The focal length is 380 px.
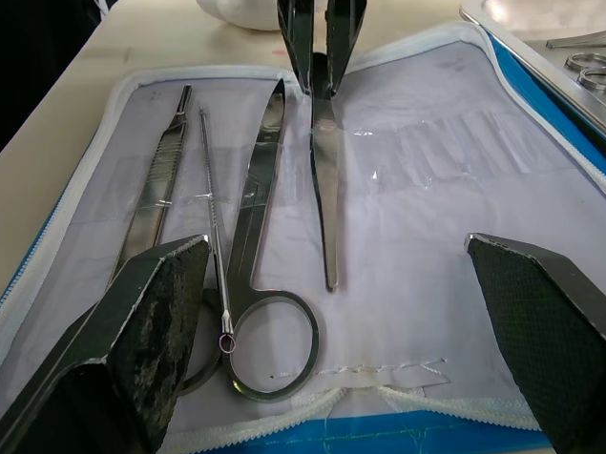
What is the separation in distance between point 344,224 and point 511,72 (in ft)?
0.388

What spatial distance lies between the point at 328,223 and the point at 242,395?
52 mm

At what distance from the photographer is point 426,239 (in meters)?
0.106

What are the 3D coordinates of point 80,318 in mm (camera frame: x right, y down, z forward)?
(-40, 17, 67)

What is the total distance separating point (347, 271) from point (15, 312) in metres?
0.090

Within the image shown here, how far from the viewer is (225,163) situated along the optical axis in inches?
5.19

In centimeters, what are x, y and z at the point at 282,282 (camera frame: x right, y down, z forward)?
(-0.6, 1.5, 10.2)

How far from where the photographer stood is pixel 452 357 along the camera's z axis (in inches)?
3.31

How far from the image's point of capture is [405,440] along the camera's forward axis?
0.245 feet

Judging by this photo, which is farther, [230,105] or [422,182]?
[230,105]

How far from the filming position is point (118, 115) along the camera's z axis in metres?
0.169

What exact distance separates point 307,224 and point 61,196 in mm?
90

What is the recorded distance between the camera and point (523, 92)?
154 mm

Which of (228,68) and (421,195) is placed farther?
(228,68)

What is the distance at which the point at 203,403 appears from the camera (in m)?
0.080

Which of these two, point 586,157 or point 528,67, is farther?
point 528,67

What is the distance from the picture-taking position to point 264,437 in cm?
7.7
